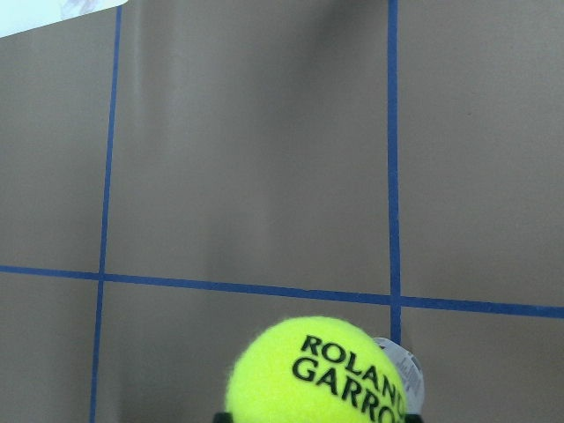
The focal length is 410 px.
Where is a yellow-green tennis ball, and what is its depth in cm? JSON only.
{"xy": [315, 369], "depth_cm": 13.2}
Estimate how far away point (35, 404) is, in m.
0.600
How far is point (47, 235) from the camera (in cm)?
62.4
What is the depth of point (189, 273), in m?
0.515
